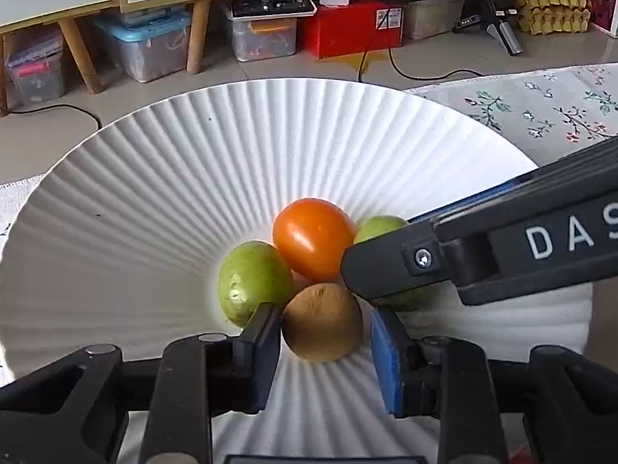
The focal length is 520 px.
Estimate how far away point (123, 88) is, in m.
1.03
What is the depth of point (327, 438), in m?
0.13
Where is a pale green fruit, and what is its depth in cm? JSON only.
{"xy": [254, 282], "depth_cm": 16.8}
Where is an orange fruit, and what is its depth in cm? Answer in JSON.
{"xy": [313, 236], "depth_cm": 18.3}
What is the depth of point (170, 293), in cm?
18.2
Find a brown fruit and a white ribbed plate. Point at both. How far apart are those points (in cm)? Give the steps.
Brown fruit: at (323, 324), depth ~ 14.3 cm
White ribbed plate: at (175, 167), depth ~ 22.1 cm
Gap in the image plane ~ 8.2 cm
Depth gap = 22.1 - 14.3 = 7.8 cm
Straight-line distance = sqrt(gap in the image plane**2 + depth gap**2) = sqrt(8.2**2 + 7.8**2) = 11.3 cm
